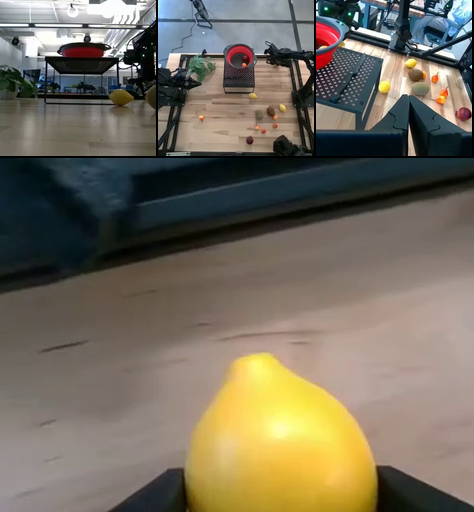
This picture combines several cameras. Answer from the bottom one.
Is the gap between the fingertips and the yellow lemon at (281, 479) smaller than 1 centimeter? no
